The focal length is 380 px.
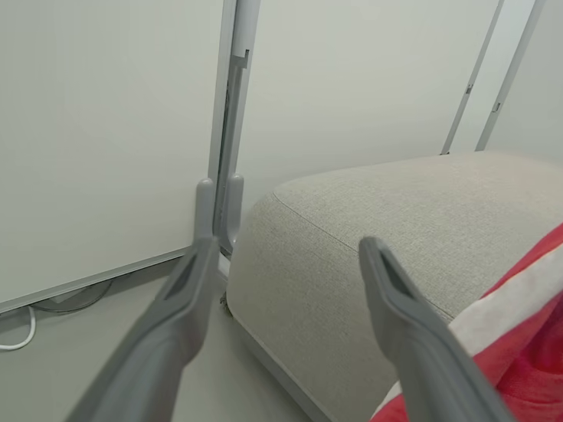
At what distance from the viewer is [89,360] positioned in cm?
64.2

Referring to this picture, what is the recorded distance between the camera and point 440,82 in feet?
4.141

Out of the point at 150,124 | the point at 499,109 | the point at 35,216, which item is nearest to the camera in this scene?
the point at 35,216

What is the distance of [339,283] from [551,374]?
279 mm

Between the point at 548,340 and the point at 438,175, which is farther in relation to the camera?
the point at 438,175

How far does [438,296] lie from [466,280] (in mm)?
38

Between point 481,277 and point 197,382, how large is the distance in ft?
1.590

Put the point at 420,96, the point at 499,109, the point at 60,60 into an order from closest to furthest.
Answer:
the point at 60,60, the point at 420,96, the point at 499,109

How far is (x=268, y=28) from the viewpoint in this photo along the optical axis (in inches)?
28.96

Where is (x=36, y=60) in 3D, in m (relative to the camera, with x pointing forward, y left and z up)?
(0.517, 0.330, 0.203)

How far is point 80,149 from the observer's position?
0.607 m

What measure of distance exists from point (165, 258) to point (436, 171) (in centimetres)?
58.7

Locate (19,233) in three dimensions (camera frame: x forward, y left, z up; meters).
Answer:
(0.597, 0.409, -0.035)

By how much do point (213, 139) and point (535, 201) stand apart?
0.600 m

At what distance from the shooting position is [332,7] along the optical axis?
0.810 metres

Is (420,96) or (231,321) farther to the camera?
(420,96)

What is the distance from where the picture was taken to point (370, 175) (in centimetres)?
63.0

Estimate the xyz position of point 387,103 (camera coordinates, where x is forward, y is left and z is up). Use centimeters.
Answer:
(111.3, -31.7, 32.4)

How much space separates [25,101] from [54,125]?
49 millimetres

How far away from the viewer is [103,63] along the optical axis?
575 millimetres

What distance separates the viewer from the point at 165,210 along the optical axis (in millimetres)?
765

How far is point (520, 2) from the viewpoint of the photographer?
1254 mm

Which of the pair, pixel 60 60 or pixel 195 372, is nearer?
pixel 60 60
